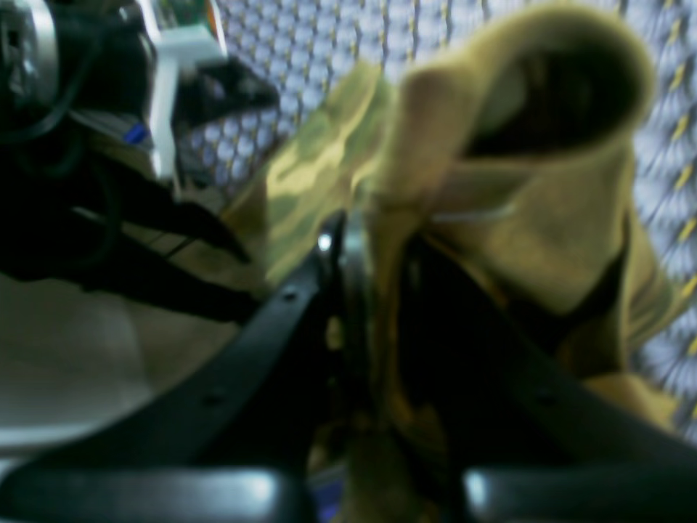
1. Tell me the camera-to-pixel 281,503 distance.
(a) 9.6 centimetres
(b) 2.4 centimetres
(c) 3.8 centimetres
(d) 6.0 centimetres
c
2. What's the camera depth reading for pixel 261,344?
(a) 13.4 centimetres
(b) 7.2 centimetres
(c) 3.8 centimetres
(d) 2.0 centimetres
b
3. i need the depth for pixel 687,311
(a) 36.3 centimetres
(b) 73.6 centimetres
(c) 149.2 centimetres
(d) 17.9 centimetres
d
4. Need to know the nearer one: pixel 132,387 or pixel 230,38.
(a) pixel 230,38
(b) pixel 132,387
a
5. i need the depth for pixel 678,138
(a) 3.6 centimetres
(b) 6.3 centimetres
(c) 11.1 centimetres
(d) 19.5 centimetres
d
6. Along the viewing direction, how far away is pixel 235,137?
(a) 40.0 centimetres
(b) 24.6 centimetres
a
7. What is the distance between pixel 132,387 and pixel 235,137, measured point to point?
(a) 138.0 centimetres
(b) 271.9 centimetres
a
